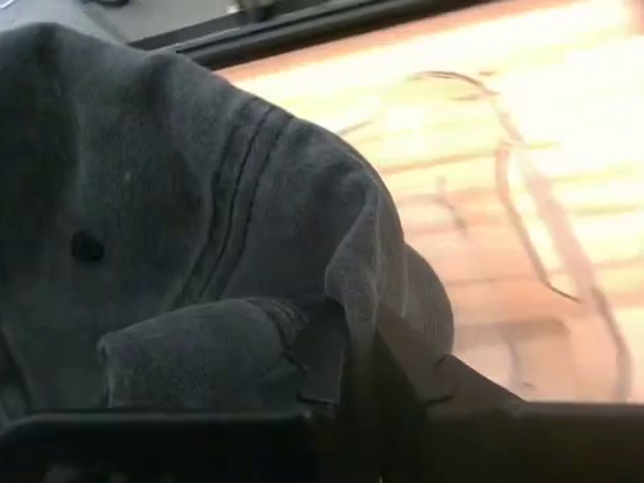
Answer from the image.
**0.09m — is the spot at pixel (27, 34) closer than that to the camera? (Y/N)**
N.

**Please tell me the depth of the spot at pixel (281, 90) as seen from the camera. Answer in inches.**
14in.

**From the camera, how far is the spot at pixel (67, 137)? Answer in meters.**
Around 0.17m.

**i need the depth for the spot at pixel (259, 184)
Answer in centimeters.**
It's roughly 14cm from the lens.

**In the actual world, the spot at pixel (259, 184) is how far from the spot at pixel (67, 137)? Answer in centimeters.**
About 9cm.

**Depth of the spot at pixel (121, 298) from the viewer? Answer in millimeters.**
Roughly 183mm from the viewpoint.

